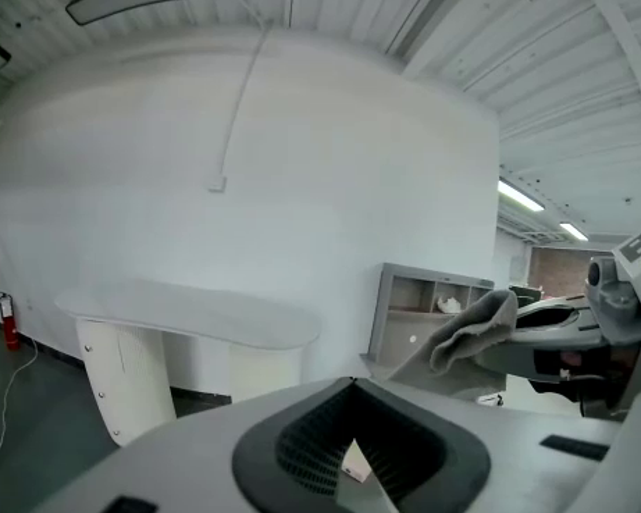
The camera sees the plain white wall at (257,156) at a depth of 115.2cm.
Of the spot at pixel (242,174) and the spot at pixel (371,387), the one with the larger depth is the spot at pixel (242,174).
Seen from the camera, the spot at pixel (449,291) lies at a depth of 126.0cm.
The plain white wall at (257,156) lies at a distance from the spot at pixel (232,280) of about 70.7cm.
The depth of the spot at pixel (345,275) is 122.5cm.
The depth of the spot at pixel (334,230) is 121.1cm.
